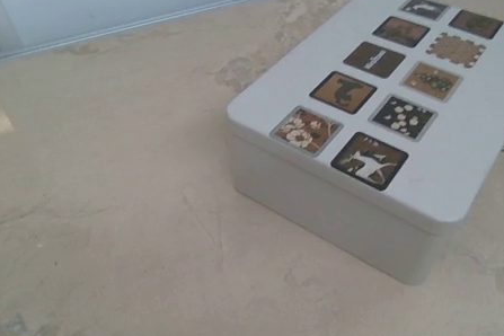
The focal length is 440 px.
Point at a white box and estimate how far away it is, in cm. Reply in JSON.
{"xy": [392, 149], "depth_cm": 29.0}
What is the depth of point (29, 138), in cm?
42.3
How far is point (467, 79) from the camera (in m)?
0.335
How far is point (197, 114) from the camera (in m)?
0.442
